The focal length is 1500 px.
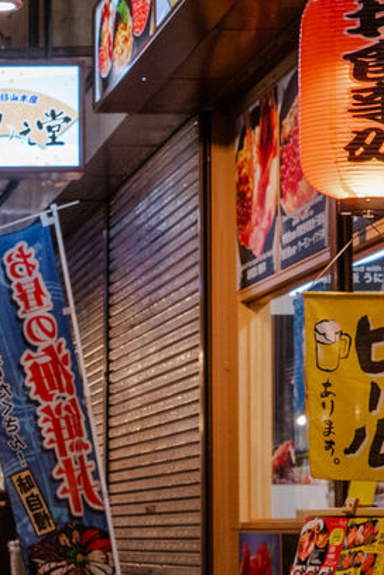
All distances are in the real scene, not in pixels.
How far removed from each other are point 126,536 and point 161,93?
5014 millimetres

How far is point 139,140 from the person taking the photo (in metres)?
13.4

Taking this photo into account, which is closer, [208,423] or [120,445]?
[208,423]

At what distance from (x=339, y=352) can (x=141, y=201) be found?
7.08 metres

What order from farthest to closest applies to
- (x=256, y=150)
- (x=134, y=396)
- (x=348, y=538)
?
(x=134, y=396) > (x=256, y=150) > (x=348, y=538)

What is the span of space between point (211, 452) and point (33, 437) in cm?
139

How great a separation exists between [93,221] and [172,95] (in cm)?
513

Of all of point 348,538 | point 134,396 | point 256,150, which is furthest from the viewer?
point 134,396

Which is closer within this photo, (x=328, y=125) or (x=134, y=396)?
(x=328, y=125)

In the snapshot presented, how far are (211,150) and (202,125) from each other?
260 millimetres

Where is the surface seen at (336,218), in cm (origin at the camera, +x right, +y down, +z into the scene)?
(88, -42, 915)

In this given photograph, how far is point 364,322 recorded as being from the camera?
23.8ft

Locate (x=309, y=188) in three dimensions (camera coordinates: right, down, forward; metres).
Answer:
(0.77, -0.64, 9.81)

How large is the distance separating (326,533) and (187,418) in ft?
19.1

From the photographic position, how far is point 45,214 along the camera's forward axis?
11.3 m

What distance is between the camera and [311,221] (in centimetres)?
979

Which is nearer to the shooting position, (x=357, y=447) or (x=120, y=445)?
(x=357, y=447)

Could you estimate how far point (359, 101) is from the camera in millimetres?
6574

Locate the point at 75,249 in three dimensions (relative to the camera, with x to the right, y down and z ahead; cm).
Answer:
(-137, -45, 1776)

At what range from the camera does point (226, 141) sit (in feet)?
39.0

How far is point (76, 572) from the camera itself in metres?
10.8

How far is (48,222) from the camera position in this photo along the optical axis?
1132cm

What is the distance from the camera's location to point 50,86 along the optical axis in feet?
44.5
